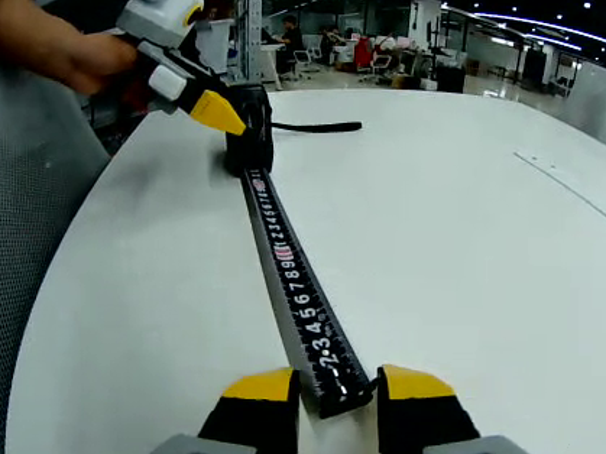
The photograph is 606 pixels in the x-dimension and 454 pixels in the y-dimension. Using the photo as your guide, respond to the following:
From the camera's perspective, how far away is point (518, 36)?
4190 millimetres

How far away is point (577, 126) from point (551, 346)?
104.3 centimetres

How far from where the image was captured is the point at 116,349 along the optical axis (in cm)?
14.1

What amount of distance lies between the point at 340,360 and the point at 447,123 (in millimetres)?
486

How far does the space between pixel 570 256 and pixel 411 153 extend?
8.72 inches

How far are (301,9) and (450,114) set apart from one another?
631.9 cm

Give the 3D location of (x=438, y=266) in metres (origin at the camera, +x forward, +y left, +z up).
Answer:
(0.190, -0.091, -0.027)

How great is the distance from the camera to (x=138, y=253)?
0.208 meters

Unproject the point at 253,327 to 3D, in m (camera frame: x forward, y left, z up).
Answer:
(0.158, 0.027, -0.054)

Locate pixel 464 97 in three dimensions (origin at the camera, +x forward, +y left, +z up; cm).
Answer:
(71.7, -44.6, 36.9)

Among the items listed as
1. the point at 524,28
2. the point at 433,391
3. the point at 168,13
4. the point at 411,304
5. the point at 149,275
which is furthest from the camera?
the point at 524,28

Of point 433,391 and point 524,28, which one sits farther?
point 524,28

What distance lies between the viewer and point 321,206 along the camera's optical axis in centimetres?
25.4

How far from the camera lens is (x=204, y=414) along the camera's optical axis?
0.116 meters

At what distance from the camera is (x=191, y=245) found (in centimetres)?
21.6

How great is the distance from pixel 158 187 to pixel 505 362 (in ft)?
1.076

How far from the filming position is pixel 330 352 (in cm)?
13.1

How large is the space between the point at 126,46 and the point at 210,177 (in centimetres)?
16.1

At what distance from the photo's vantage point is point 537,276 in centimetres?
17.3

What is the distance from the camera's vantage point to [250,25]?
36.35 inches

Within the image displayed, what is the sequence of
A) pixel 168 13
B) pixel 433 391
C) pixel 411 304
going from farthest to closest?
pixel 168 13, pixel 411 304, pixel 433 391

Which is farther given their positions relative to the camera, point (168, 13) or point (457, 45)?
point (457, 45)

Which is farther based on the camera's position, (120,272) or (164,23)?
(164,23)
